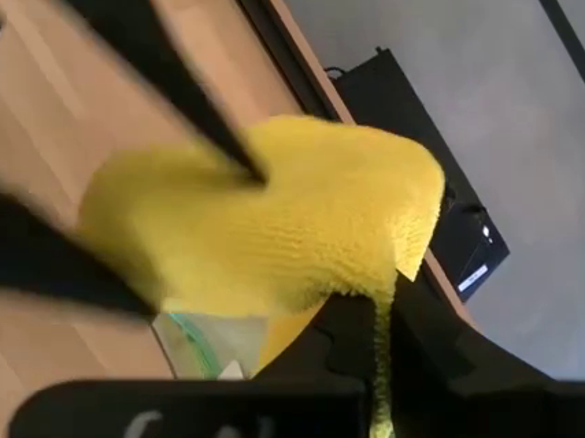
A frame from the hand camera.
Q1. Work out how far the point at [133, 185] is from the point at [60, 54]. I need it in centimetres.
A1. 29.5

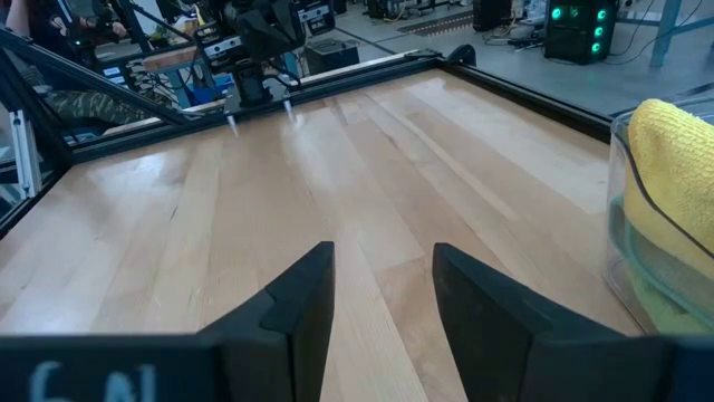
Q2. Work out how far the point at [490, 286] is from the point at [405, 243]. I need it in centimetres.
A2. 25.3

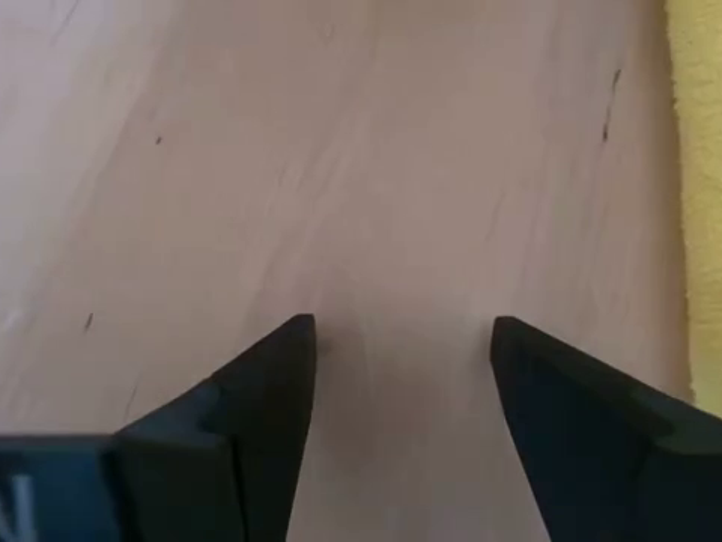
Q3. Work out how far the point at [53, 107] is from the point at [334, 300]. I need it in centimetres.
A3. 9.0

